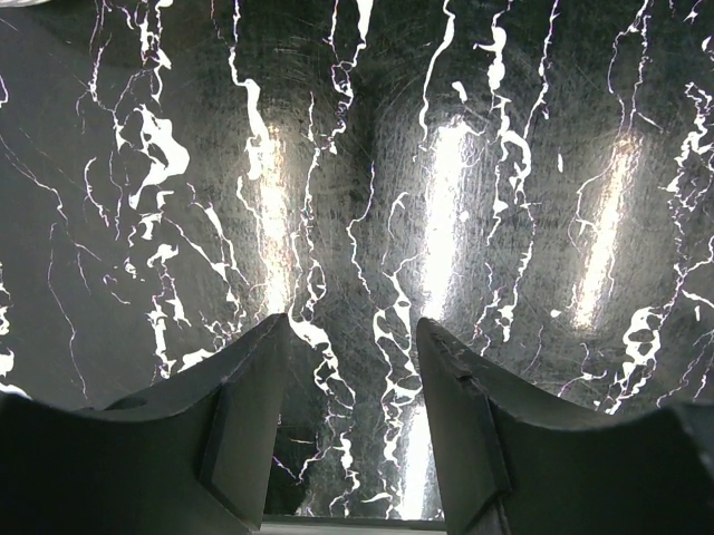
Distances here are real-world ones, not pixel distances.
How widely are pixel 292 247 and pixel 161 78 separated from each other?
0.114m

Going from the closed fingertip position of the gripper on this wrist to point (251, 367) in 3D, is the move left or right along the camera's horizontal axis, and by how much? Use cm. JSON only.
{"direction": "left", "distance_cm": 2.3}

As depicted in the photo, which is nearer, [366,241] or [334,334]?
[366,241]

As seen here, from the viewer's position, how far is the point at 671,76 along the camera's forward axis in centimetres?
22.2

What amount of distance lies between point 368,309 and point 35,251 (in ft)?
0.689

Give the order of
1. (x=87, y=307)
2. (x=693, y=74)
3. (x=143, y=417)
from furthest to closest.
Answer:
(x=87, y=307)
(x=693, y=74)
(x=143, y=417)

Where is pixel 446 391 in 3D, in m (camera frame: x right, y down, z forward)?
(0.021, 0.029, 0.103)

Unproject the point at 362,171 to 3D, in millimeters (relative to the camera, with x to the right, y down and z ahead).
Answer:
(2, -56, 244)

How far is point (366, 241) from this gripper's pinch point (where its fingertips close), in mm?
117

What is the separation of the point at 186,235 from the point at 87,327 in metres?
0.100

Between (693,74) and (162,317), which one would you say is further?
(162,317)

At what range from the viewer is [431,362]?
12.5 cm

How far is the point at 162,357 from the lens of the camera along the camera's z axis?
29.5cm

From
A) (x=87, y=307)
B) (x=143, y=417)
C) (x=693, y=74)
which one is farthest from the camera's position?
(x=87, y=307)

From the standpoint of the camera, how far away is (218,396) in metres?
0.080

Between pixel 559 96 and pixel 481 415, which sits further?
pixel 559 96

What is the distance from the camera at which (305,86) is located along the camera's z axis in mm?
227

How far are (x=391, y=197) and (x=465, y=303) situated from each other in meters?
0.084

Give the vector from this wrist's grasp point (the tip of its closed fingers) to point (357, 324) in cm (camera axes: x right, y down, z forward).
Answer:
(0.1, 1.5, 13.3)

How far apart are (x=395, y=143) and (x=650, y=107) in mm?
136

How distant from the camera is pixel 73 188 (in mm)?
250

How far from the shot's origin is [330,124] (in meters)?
0.234

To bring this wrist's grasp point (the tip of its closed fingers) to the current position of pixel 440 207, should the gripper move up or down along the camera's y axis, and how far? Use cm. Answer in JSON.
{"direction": "up", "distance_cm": 5.6}

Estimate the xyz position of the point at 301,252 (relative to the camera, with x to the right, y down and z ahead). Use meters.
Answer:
(-0.034, -0.012, 0.263)

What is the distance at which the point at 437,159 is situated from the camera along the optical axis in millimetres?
240

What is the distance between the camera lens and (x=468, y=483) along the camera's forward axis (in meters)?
0.083

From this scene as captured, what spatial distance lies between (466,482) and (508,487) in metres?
0.024
